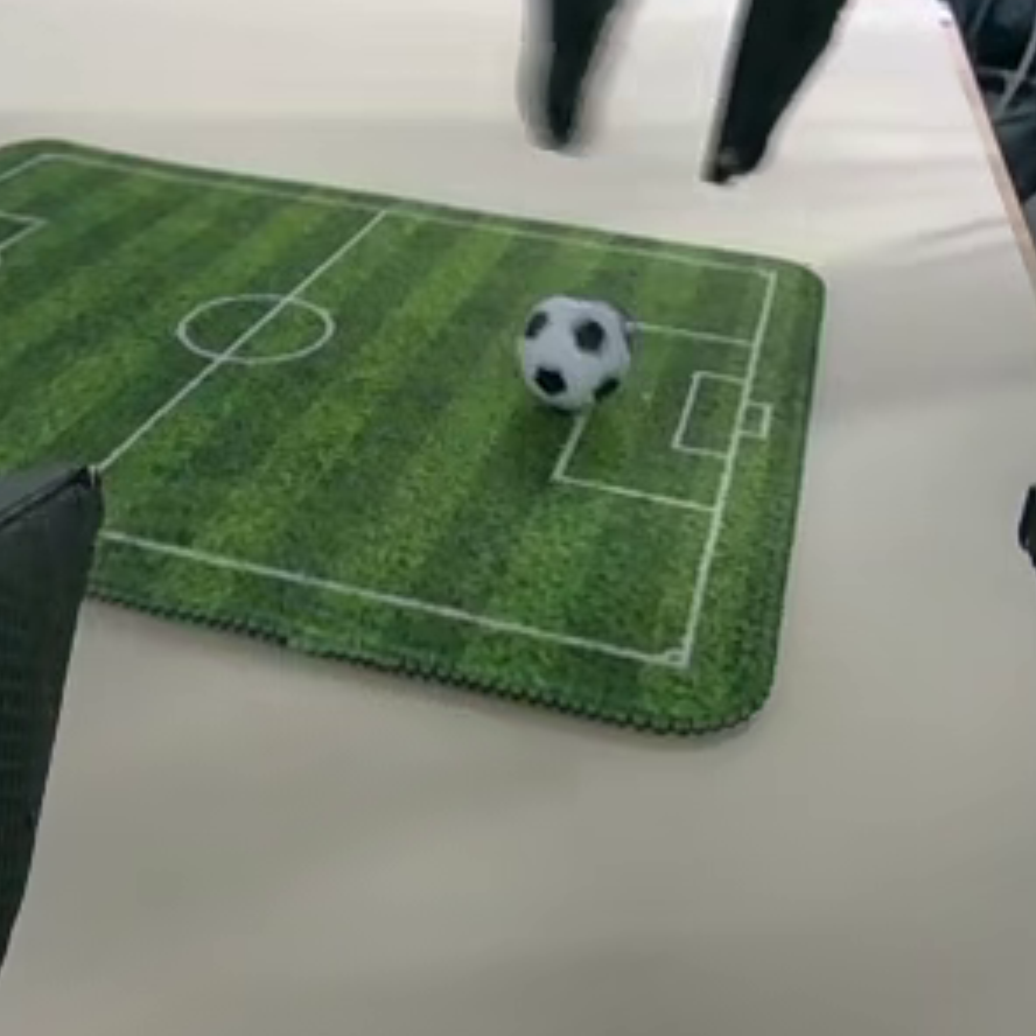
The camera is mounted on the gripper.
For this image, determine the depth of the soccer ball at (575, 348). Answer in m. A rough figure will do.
about 0.26 m

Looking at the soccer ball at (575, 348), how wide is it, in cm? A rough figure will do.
about 2 cm

